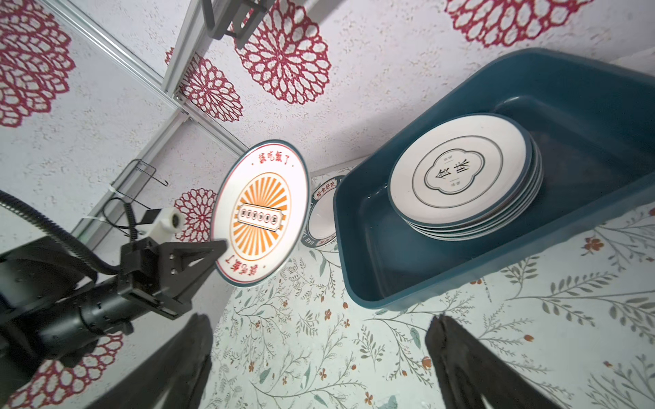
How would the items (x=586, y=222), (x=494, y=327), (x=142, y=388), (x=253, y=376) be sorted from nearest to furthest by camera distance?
(x=142, y=388)
(x=586, y=222)
(x=494, y=327)
(x=253, y=376)

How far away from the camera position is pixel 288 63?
0.464 m

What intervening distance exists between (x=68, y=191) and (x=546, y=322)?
85.6 centimetres

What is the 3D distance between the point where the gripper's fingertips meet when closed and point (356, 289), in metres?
0.223

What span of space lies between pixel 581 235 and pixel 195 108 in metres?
0.844

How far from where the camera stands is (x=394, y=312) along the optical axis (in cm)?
32.0

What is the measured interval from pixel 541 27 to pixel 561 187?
19.7 centimetres

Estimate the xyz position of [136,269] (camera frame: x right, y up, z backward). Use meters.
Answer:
(-0.206, -0.072, -0.250)

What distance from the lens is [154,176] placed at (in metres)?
0.623

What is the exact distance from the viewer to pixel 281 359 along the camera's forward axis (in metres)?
0.415

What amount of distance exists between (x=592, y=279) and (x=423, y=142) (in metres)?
0.245

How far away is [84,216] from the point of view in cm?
51.6

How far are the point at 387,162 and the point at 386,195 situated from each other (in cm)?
5.9

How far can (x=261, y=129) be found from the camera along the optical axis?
0.673 m

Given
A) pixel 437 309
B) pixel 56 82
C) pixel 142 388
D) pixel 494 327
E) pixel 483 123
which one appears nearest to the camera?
pixel 142 388

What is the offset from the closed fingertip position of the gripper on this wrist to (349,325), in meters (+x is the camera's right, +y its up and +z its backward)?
(0.039, -0.135, -0.264)

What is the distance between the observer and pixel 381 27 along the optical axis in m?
0.355

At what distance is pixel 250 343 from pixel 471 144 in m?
0.547

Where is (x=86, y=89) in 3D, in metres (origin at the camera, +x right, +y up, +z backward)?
(-0.576, 0.248, -0.550)

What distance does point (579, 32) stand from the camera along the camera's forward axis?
28.5 cm

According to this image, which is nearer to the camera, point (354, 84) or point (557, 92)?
point (557, 92)

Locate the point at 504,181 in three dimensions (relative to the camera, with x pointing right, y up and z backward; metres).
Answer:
(0.208, 0.019, -0.266)

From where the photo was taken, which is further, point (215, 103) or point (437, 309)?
point (215, 103)

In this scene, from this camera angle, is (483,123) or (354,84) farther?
(354,84)

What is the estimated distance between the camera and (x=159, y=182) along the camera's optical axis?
630 mm

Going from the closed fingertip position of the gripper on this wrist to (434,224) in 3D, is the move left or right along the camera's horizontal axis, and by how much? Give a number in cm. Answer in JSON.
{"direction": "right", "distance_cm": 13.8}

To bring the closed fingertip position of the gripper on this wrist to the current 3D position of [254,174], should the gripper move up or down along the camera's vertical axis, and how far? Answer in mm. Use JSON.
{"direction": "up", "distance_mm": 83}
